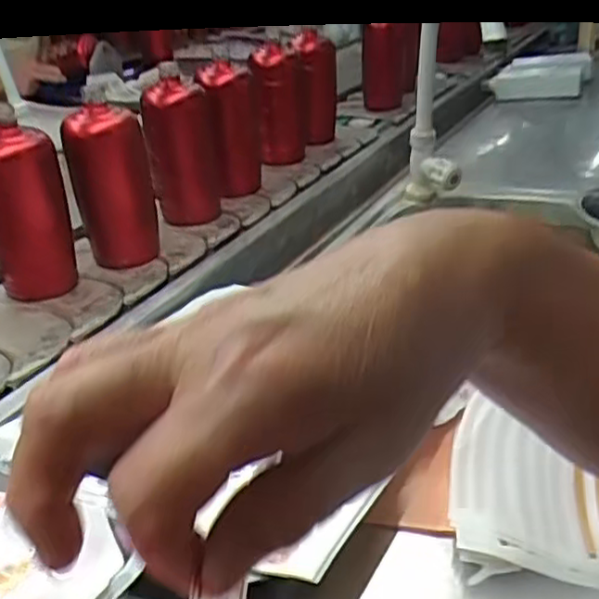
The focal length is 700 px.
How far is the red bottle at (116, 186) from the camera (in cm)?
78.5
